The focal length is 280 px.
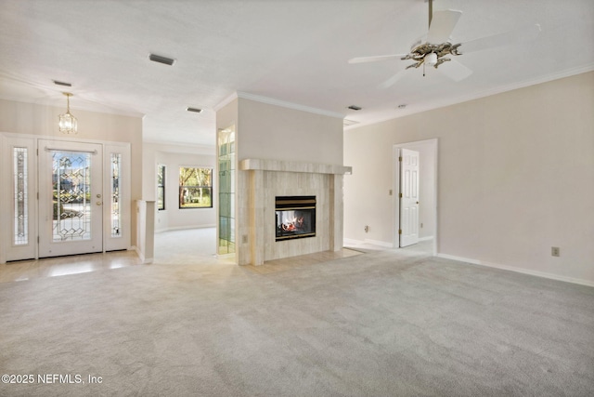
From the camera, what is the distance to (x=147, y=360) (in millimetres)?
1987

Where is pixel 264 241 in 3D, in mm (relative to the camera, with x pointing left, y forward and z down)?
(538, 4750, 717)

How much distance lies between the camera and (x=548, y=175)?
12.8 ft

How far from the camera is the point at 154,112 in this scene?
5.60 m

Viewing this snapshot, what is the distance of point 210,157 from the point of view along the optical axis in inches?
386

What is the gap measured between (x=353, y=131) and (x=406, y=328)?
520 cm

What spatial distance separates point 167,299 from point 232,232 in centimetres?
188

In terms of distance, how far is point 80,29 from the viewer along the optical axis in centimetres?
265

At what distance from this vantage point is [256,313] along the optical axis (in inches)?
108

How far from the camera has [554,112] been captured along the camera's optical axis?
12.7ft

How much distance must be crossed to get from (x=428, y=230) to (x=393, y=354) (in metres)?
5.74

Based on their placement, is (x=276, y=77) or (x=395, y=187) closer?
(x=276, y=77)

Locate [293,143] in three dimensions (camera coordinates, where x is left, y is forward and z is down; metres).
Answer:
(0.06, 5.11, -0.99)

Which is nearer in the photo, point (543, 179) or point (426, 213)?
point (543, 179)

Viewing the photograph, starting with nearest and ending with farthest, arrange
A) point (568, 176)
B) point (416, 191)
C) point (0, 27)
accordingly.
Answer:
point (0, 27) → point (568, 176) → point (416, 191)

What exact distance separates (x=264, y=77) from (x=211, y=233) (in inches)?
217

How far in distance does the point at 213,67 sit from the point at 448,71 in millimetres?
2666

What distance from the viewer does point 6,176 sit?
4.60m

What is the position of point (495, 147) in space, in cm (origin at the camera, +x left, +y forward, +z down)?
(-310, 443, -80)

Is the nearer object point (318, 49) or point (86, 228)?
point (318, 49)

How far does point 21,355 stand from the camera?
6.66ft

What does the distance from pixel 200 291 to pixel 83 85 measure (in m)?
3.44

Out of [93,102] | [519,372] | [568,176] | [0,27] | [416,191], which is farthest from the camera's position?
[416,191]
